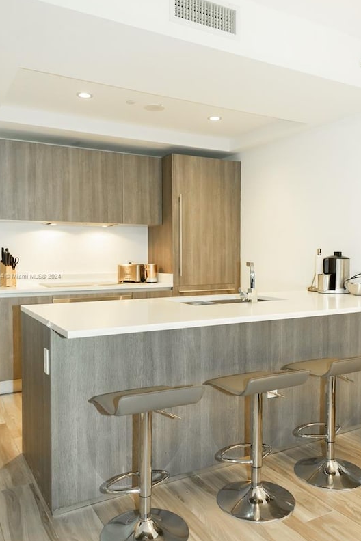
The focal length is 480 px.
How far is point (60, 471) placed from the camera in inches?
92.5

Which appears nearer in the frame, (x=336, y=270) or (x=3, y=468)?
(x=3, y=468)

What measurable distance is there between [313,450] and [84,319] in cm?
178

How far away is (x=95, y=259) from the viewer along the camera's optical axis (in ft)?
18.1

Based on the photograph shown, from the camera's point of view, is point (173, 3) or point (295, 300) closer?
point (173, 3)

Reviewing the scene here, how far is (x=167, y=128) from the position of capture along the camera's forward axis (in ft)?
16.6

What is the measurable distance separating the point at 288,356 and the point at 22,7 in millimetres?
2424

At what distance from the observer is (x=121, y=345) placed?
98.8 inches

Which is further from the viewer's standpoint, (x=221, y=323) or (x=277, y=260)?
(x=277, y=260)

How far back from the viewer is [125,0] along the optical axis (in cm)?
240

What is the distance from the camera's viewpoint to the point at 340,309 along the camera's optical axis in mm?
2899

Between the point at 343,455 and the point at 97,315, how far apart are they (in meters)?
1.81

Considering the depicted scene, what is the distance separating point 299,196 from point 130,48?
2.53 metres

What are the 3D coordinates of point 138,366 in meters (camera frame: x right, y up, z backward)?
(-0.23, -0.52, -2.55)

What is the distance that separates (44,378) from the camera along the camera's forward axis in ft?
8.02

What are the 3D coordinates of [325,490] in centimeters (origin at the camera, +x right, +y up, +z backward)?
(79, -120, -255)

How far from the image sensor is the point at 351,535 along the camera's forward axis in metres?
2.15

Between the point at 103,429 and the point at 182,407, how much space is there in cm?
47

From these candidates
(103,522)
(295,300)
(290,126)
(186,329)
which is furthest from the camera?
(290,126)

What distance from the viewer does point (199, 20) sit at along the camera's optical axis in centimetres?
263

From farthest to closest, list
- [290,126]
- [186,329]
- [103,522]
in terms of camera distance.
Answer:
[290,126] → [186,329] → [103,522]

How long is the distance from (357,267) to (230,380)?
7.09 ft

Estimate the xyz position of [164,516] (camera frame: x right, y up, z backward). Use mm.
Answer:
(-77, -1180, -2272)
